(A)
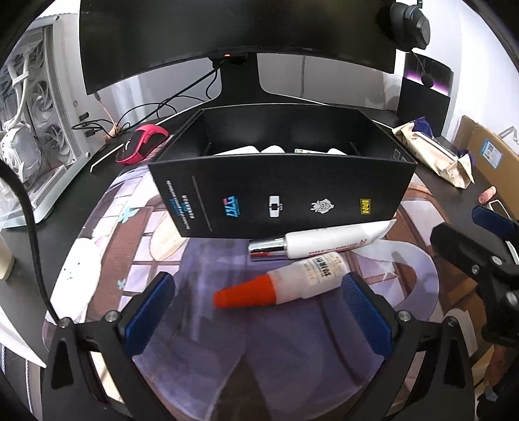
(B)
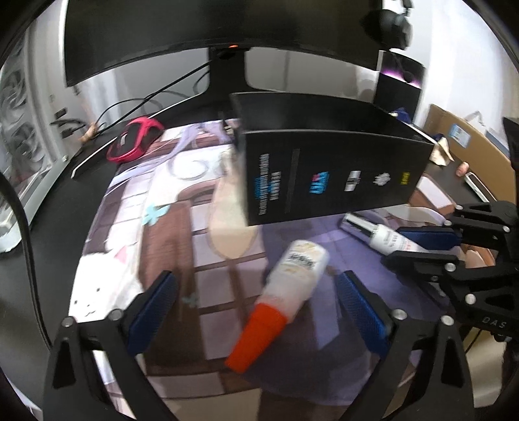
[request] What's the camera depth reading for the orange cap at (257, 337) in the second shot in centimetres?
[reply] 7.9 cm
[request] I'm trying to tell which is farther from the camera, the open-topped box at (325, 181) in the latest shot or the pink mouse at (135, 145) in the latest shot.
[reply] The pink mouse
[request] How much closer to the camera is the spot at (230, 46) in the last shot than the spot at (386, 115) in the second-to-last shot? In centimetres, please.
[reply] 18.0 cm
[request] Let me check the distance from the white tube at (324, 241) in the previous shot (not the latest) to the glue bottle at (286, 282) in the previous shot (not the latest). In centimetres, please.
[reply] 4.2 cm
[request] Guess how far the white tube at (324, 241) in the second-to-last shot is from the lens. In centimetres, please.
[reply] 12.9 cm
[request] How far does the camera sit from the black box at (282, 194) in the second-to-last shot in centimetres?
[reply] 12.1 cm
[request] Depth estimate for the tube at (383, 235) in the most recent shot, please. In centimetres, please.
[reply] 12.1 cm
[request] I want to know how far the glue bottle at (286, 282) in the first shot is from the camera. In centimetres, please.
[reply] 10.8 cm
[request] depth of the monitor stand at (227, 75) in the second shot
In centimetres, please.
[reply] 36.8 cm
